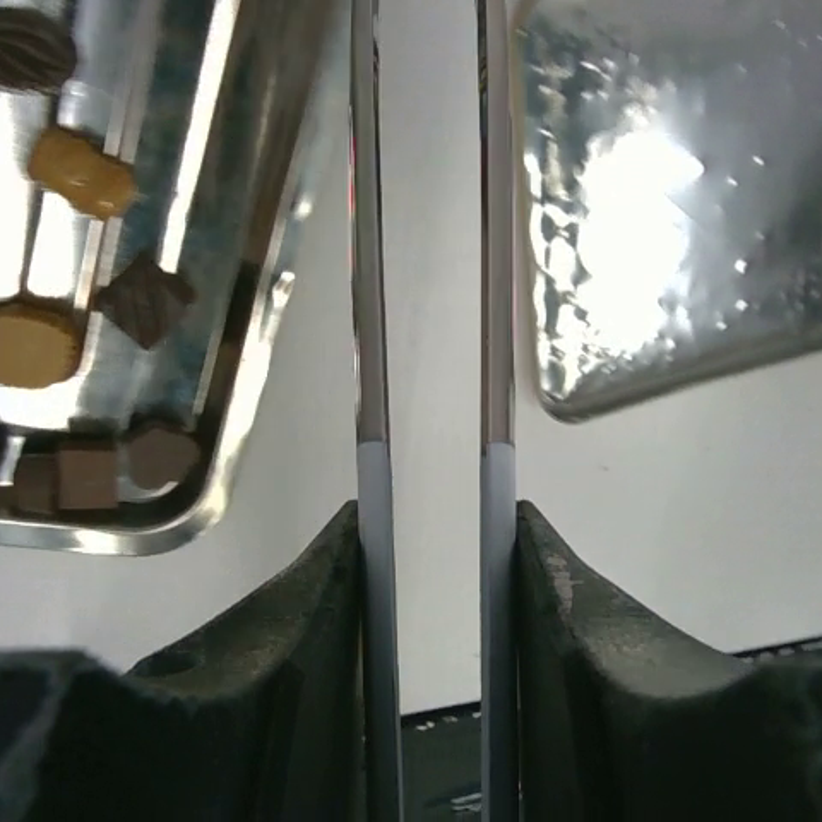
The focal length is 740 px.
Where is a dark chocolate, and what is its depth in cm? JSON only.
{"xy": [148, 295], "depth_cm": 25.7}
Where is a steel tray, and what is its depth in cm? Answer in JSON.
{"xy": [209, 86], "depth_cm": 24.9}
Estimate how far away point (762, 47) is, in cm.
31.4
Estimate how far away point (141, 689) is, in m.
0.04
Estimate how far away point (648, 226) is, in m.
0.33
